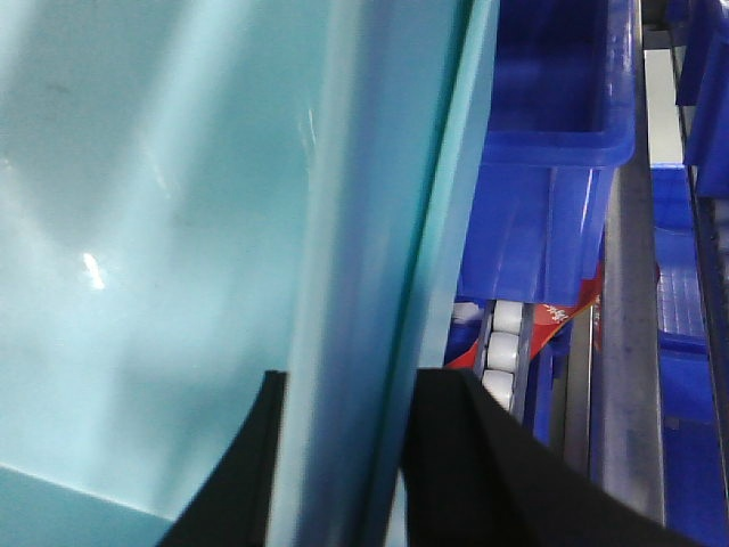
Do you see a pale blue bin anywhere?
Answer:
yes
